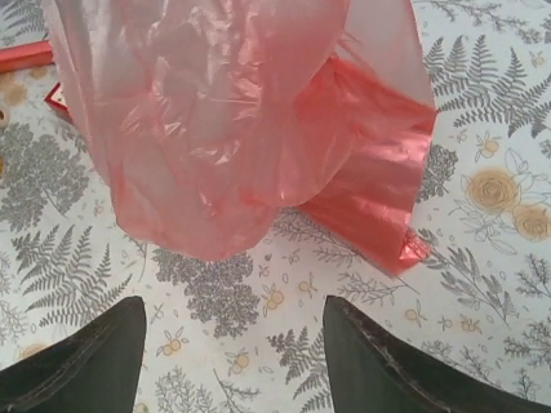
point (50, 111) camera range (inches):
22
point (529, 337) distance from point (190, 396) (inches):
10
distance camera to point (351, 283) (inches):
17
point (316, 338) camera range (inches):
16
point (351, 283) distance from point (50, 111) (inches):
15
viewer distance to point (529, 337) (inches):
15
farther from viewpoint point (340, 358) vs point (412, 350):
point (340, 358)
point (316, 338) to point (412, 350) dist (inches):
12
